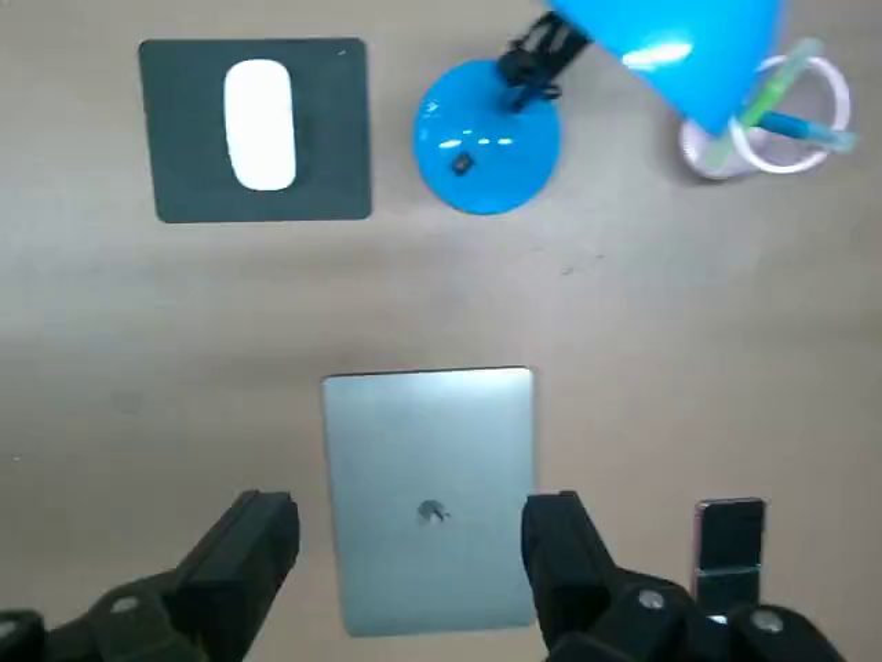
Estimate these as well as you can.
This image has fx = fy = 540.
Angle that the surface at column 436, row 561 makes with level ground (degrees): 0°
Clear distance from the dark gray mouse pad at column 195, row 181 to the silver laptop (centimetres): 16 centimetres
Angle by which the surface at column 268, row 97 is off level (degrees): 3°
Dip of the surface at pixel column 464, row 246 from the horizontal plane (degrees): 0°
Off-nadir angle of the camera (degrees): 10°
